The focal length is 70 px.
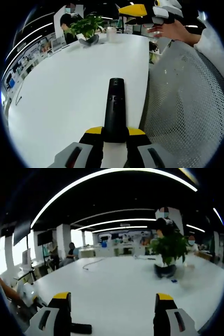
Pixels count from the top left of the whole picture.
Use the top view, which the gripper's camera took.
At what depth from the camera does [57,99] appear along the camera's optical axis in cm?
16.6

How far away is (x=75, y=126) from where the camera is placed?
12.2 cm

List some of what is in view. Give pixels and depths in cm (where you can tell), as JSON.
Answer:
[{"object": "green plant", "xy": [86, 25]}, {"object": "white table", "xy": [69, 98], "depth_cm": 16.9}, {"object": "black remote", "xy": [114, 110], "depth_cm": 12.0}]

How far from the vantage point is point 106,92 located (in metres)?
0.179

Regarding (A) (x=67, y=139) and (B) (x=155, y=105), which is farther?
(B) (x=155, y=105)

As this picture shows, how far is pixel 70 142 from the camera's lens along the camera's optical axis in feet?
0.320

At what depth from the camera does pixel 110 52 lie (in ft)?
1.167

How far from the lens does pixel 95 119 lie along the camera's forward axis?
135 millimetres

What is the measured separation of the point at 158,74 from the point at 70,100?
251 millimetres

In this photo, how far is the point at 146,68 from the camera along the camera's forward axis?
0.815 ft

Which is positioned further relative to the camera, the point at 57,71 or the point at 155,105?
the point at 57,71

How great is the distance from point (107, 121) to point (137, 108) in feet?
0.231

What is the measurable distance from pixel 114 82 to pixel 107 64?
141 mm

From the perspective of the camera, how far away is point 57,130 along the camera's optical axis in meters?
0.109

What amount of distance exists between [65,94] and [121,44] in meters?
0.481

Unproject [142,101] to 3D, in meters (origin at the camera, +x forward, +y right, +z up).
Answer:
(0.158, 0.061, -0.026)

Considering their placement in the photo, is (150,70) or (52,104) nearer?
(52,104)

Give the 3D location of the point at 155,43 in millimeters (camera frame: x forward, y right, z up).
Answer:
(982, 705, 821)
